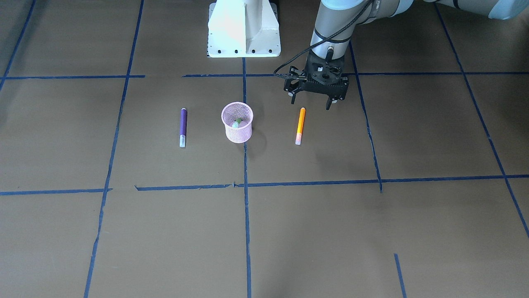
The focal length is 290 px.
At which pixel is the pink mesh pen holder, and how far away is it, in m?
(237, 116), 0.901 m
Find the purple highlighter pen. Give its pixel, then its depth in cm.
(183, 126), 89.4 cm
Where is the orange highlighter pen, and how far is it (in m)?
(302, 115), 0.931 m
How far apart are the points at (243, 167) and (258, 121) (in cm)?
16.5
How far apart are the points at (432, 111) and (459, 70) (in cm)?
24.3
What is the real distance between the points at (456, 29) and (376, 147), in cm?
66.5
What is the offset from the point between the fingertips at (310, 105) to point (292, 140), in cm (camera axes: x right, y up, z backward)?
-3.1, -8.5, -15.1
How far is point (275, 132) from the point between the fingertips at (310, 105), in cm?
19.2
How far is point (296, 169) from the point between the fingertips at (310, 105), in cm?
21.1
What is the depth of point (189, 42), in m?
1.054
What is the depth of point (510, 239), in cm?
80.7
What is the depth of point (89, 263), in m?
0.731
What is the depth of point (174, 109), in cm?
92.4
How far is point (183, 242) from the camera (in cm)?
75.9
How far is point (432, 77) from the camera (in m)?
1.028
